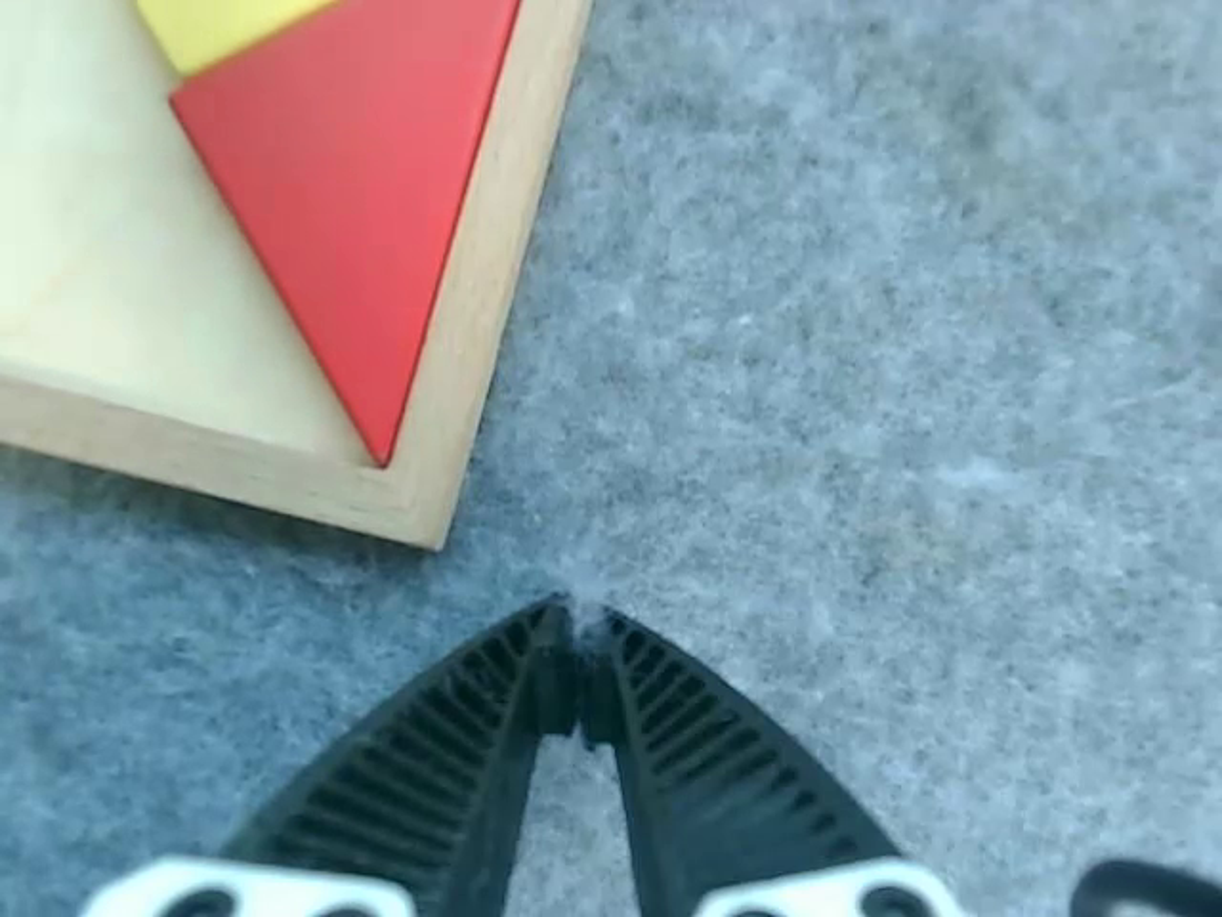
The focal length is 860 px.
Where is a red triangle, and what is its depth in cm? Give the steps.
Location: (337, 134)
Edge pixels: (206, 163), (452, 232)
Apparent size = sqrt((452 - 206)^2 + (232 - 163)^2) = 255 px
Physical size ≈ 3.9 cm
Depth = focal length * physical size / apparent size = 860 * 3.9 / 255 = 13.2 cm
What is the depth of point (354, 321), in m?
0.131
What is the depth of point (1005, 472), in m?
0.141
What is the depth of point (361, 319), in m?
0.131
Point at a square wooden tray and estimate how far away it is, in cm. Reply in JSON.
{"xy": [159, 363], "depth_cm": 13.6}
